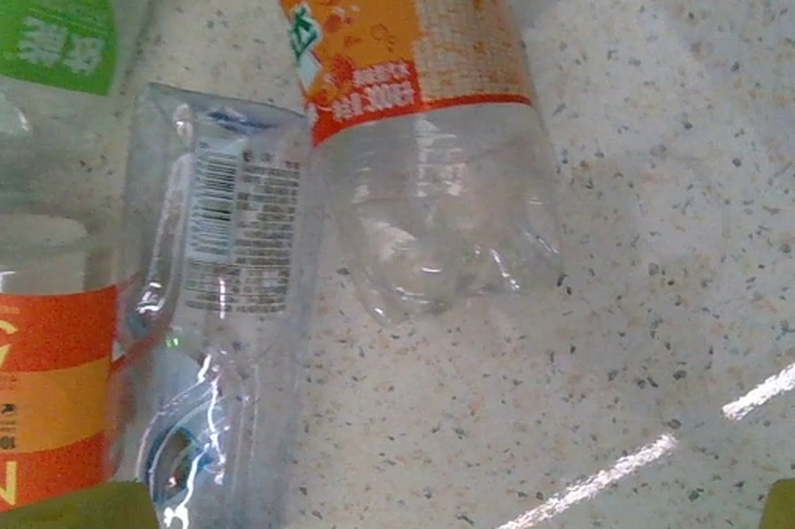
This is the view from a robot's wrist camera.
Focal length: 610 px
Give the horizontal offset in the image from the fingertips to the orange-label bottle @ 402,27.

left by 12 mm

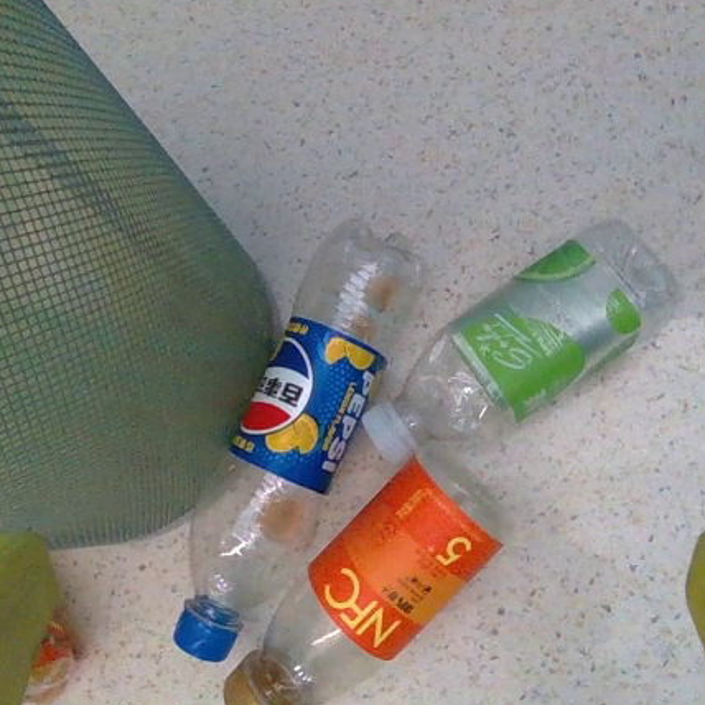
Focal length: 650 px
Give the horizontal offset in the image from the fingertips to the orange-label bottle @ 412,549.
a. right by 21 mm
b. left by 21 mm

a

